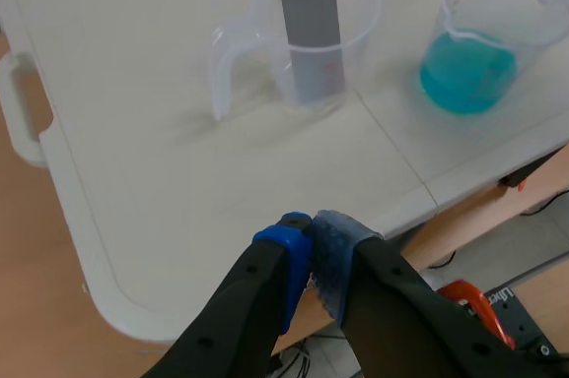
**What does the blue liquid @ (x=467, y=75) measure across?
(A) 69mm
(B) 40mm**
A

**How far into the scene is the blue liquid @ (x=467, y=75), counting from the camera?
(A) 959mm
(B) 536mm
(C) 299mm
(D) 1716mm**
C

